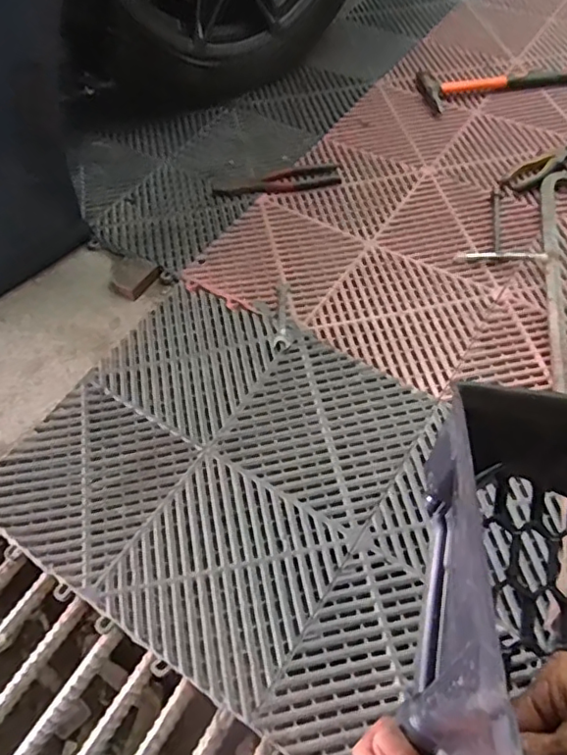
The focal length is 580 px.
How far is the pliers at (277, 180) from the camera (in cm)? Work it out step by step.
Opposite edges: (211, 190), (339, 174)
Actual size across the line of sight ≈ 20.9 cm
Apparent size = √((339 - 211)² + (190 - 174)²) = 129 px
Depth = focal length × actual size / apparent size = 580 × 20.9 / 129 = 94.0 cm
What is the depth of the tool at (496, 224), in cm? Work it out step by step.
Opposite edges: (455, 256), (547, 256)
Actual size across the line of sight ≈ 13.7 cm
Apparent size = 547 - 455 = 92 px
Depth = focal length × actual size / apparent size = 580 × 13.7 / 92 = 86.4 cm
